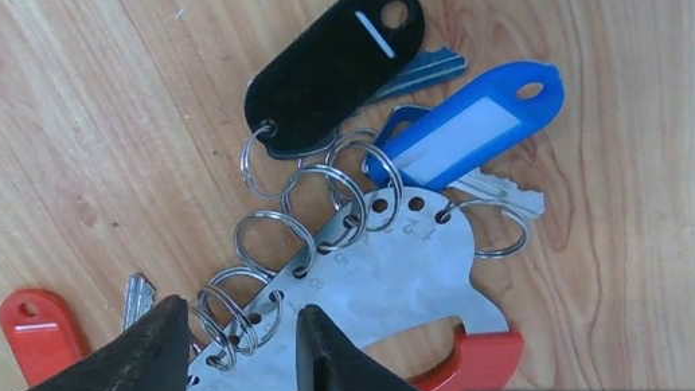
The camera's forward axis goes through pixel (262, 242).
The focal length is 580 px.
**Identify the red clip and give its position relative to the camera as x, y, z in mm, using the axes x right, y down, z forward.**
[66, 36, 176]

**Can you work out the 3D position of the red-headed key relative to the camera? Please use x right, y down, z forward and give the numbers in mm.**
[-66, 27, 172]

